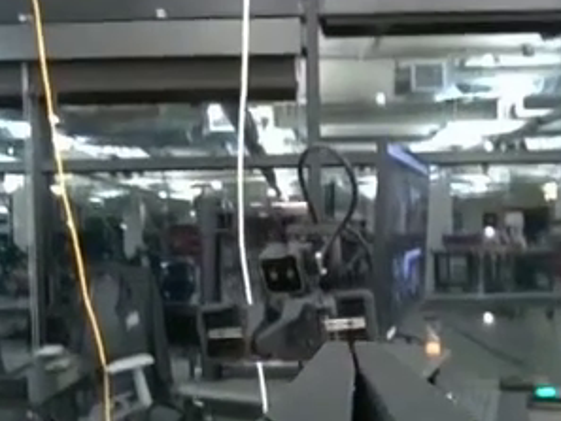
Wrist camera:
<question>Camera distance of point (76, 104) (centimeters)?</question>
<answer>Around 359.1 cm</answer>
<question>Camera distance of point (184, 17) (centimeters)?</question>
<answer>Around 334.1 cm</answer>
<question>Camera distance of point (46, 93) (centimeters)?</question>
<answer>Around 342.6 cm</answer>
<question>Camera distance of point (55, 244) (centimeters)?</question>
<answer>Around 347.6 cm</answer>
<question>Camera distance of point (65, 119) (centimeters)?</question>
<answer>Around 359.8 cm</answer>
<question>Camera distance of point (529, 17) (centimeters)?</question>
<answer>Around 333.8 cm</answer>
